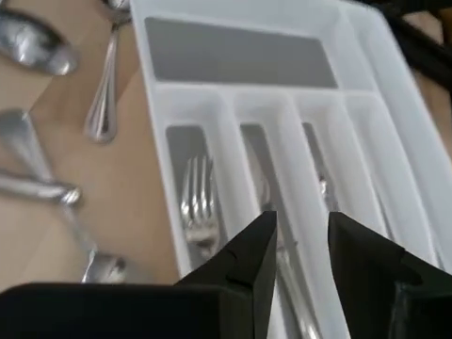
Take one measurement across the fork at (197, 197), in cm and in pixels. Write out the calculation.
Real size ~ 8.1 cm
Endpoints: (194, 157), (203, 257)
Apparent size = sqrt((203 - 194)**2 + (257 - 157)**2) = 100 px
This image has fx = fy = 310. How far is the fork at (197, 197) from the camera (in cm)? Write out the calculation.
Distance = focal length * real size / apparent size = 310 * 8.1 / 100 = 25.1 cm
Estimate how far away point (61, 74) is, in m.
0.235
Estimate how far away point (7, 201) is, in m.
0.191
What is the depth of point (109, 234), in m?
0.209
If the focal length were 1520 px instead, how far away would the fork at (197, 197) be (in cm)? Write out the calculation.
Distance = focal length * real size / apparent size = 1520 * 8.1 / 100 = 123.1 cm
